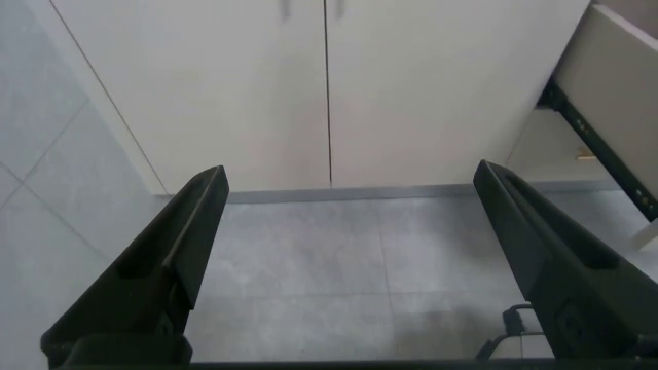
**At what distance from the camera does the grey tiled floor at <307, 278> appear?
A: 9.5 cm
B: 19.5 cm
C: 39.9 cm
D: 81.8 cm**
D: 81.8 cm

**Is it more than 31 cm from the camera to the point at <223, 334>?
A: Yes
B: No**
A: Yes

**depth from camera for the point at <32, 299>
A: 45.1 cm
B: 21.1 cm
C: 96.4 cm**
A: 45.1 cm

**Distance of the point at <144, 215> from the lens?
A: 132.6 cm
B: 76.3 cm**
B: 76.3 cm

